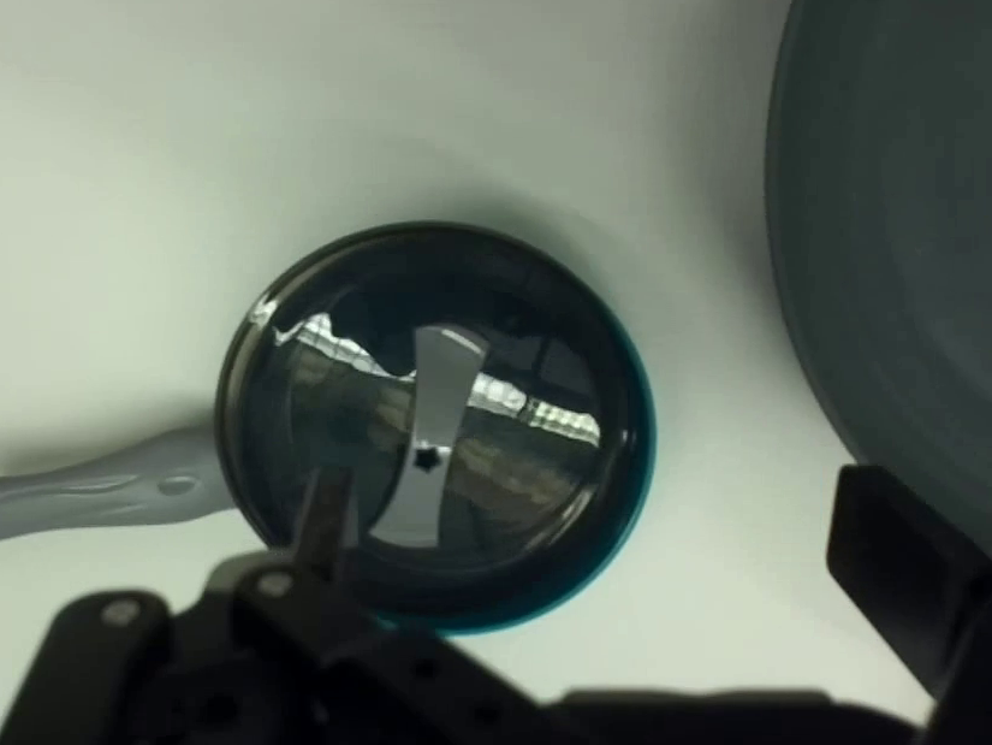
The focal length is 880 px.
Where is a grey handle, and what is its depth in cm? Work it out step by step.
Pixel: (450, 347)
Endpoints: (404, 545), (455, 326)
Size in the image = sqrt((455 - 404)^2 + (545 - 326)^2) = 225 px
True size: about 6.4 cm
Depth = focal length * true size / size in the image = 880 * 6.4 / 225 = 25.0 cm
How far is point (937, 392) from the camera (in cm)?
23.3
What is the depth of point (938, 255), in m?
0.23
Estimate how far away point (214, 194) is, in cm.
25.5
